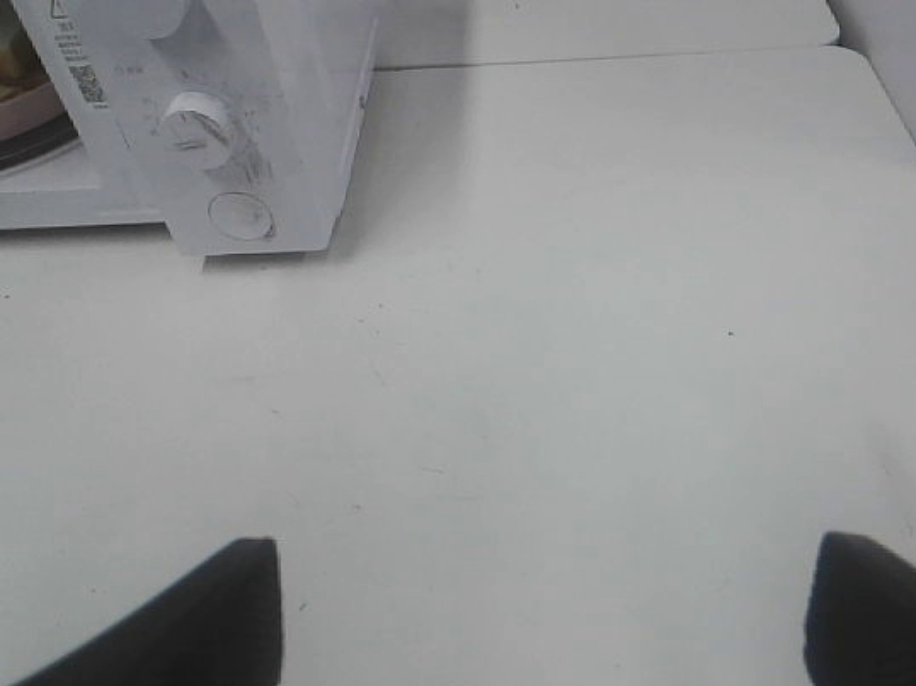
[request] Along the approach vector, what's the offset from the TCP to the round button at 240,217 (mm)? Roughly is fine. Say it as you would aloud.
[reply] Four hundred eight millimetres
[request] Is the microwave at 206,118 located at the right of the gripper, in this picture?
[reply] No
[request] What's the approach-axis offset to the microwave at 206,118 from the fingertips (mm)? Roughly is fine. Say it as you would aloud.
[reply] Three hundred fifty-nine millimetres
[request] Does the round button at 240,217 sit on the left-hand side of the gripper in this picture?
[reply] Yes
